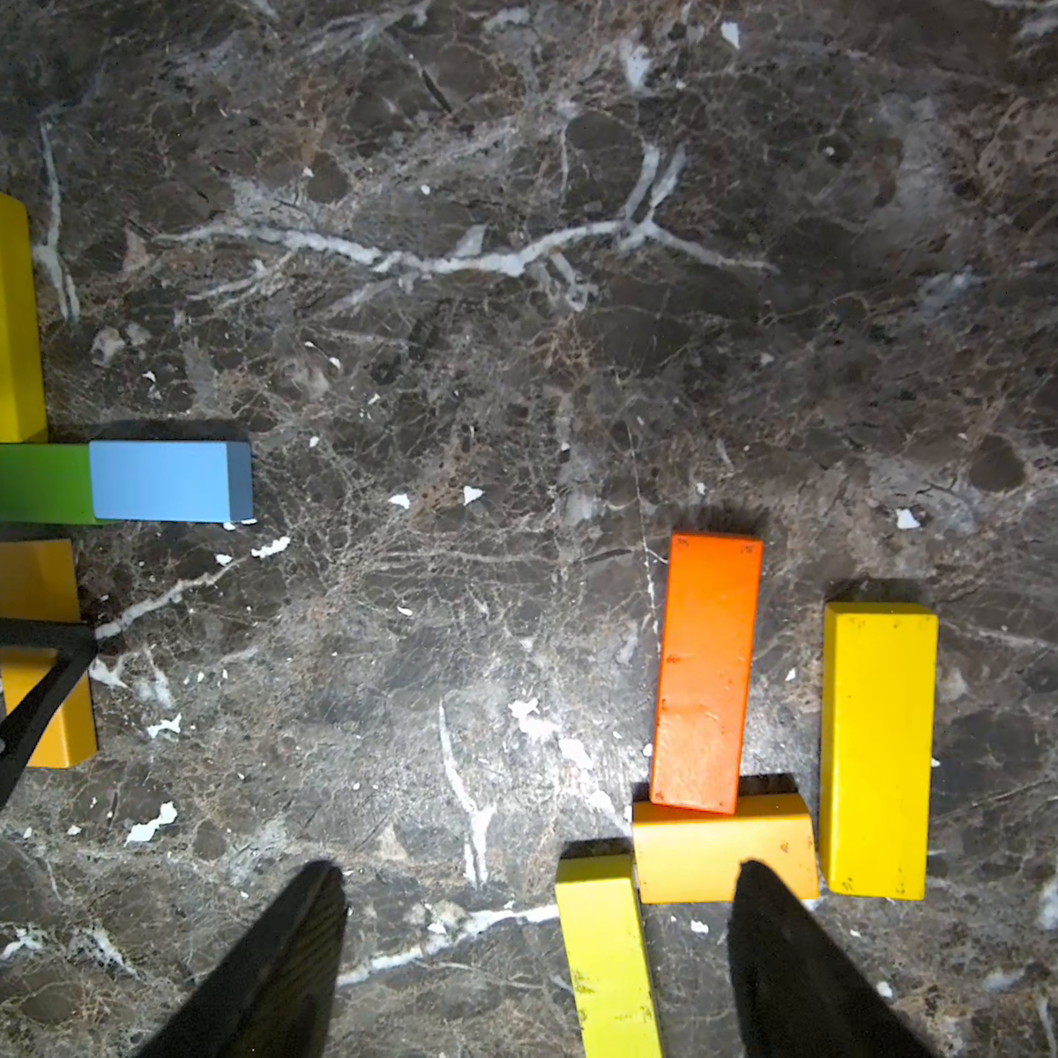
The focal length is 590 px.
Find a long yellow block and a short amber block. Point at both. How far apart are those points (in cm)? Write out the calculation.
Long yellow block: at (609, 962), depth ≈ 21.7 cm
Short amber block: at (718, 847), depth ≈ 20.5 cm
Difference in the image plane ≈ 5.8 cm
Depth difference = 21.7 - 20.5 = 1.2 cm
Straight-line distance = √(difference in the image plane² + depth difference²) = √(5.8² + 1.2²) = 5.9 cm
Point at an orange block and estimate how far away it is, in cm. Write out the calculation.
Position in the image: (706, 674)
Edges: (691, 810), (718, 535)
Span in pixels = √((718 - 691)² + (810 - 535)²) = 276 px
Actual span ≈ 8.9 cm
Depth = focal length · actual span / span in pixels = 590 · 8.9 / 276 = 19.0 cm
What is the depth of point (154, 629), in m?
0.253
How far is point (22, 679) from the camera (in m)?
0.240
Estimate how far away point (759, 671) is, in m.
0.211
